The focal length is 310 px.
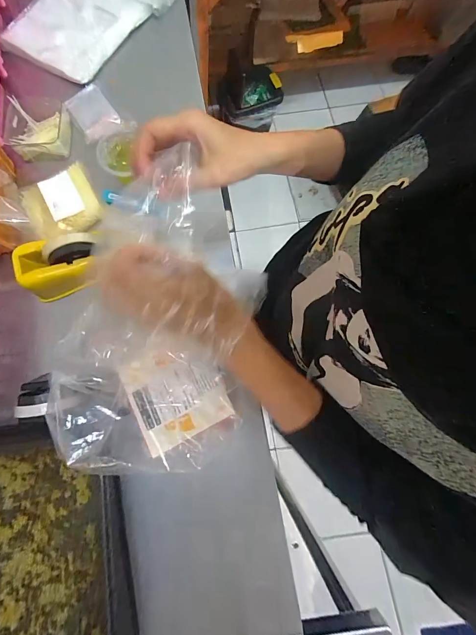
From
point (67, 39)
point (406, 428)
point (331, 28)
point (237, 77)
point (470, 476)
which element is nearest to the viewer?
point (470, 476)

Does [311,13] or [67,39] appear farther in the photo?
[311,13]

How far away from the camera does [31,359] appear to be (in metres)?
0.528

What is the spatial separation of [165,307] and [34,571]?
17.64 inches

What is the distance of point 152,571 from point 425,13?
6.224ft

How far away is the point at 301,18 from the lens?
39.02 inches

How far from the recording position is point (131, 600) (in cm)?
49.6

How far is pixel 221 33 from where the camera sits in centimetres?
94.1

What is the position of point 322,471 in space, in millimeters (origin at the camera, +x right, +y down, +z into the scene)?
(72, 131, 343)

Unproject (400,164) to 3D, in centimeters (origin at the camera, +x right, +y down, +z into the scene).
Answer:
(11.4, -11.6, 22.1)

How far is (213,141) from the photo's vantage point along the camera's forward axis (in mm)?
239

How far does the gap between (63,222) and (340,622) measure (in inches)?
27.30

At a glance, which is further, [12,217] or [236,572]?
[236,572]

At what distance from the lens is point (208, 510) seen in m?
0.572

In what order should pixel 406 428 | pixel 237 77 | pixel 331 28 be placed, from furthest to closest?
1. pixel 237 77
2. pixel 331 28
3. pixel 406 428

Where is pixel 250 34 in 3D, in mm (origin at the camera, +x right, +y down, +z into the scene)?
(46, -1082, 968)

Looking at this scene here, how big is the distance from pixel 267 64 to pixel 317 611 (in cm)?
183.0

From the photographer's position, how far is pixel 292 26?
3.263 ft

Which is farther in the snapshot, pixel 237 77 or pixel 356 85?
pixel 356 85

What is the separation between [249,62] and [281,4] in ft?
0.701

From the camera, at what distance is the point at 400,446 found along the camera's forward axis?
24.9 cm

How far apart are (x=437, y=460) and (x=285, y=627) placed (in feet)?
1.391

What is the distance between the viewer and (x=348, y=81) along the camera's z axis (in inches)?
55.16
